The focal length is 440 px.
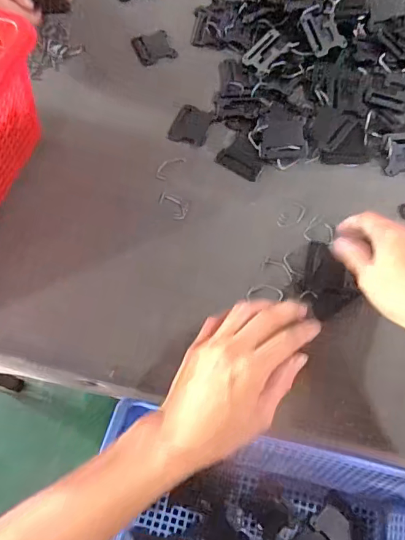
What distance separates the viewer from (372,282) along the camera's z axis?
0.332 m

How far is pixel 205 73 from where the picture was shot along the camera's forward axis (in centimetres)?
53.8

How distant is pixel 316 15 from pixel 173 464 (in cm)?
50.8

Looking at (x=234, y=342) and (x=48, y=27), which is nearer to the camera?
(x=234, y=342)

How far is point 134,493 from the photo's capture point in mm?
294

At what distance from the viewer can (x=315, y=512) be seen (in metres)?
0.449

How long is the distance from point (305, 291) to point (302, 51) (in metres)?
0.297

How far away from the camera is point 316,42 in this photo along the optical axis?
0.514 meters

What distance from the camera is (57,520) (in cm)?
27.9

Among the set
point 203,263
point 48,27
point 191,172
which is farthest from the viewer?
point 48,27

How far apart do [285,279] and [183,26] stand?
0.374 metres

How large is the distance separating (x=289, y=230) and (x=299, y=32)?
25.6 centimetres

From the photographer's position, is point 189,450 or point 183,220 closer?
point 189,450

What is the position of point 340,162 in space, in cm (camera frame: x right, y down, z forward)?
(14.7, -11.4, 46.8)

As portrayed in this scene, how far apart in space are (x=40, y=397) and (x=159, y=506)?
2.204ft

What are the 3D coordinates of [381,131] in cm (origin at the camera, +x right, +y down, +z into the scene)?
(19.5, -15.1, 47.6)

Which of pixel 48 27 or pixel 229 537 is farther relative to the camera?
pixel 48 27

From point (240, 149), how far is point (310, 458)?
33.4 centimetres

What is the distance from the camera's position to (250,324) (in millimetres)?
332

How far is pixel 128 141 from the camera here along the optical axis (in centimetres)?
49.0

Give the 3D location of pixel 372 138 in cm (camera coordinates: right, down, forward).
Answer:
(18.5, -14.3, 47.4)

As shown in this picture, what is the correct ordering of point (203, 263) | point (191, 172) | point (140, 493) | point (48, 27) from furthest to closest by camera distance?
point (48, 27) > point (191, 172) > point (203, 263) > point (140, 493)

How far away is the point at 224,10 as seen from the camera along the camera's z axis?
569 millimetres
